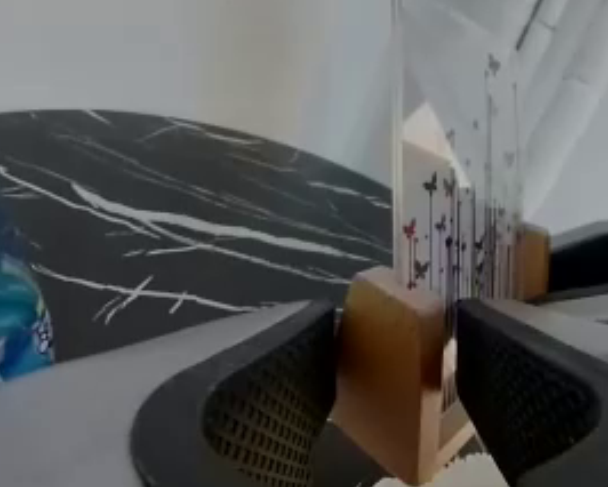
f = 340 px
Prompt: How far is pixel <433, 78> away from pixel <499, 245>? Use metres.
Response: ~0.069 m.

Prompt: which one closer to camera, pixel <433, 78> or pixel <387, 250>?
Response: Pixel <433, 78>.

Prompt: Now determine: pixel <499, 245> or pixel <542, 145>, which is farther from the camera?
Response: Pixel <542, 145>.

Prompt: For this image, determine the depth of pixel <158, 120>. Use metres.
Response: ~0.470 m.

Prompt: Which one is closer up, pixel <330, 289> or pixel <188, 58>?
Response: Pixel <330, 289>.

